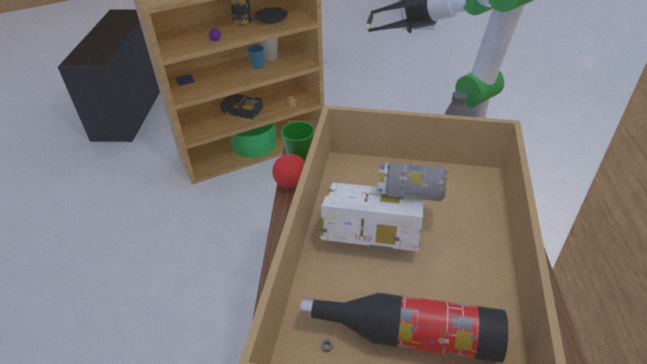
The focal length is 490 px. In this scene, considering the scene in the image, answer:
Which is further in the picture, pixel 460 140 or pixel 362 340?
pixel 460 140

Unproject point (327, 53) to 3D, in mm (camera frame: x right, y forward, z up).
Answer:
(23, 2812, 738)

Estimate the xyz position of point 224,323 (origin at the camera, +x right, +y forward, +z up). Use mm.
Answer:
(-305, 1519, -439)

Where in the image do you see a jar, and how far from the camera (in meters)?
(412, 181), 0.852 meters

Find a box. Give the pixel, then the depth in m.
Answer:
[370, 217], 0.839 m

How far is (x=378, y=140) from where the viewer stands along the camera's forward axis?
106.7 centimetres

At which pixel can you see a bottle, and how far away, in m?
(419, 324), 0.703 m

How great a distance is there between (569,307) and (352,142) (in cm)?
87.5

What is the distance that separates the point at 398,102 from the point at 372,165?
55.52 inches

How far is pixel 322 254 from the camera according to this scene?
89.3cm

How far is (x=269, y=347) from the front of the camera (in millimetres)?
725

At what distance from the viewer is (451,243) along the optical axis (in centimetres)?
90.5

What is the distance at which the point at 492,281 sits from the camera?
33.04 inches

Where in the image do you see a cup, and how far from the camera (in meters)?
[297,133], 1.093 meters

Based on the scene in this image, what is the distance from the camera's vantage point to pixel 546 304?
667 mm

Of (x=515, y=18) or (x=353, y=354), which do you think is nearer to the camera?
(x=353, y=354)

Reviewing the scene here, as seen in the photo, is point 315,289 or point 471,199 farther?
point 471,199

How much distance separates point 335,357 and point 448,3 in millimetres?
797

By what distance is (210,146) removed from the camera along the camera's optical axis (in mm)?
2160

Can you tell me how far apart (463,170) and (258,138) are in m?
1.141

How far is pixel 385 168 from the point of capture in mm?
868
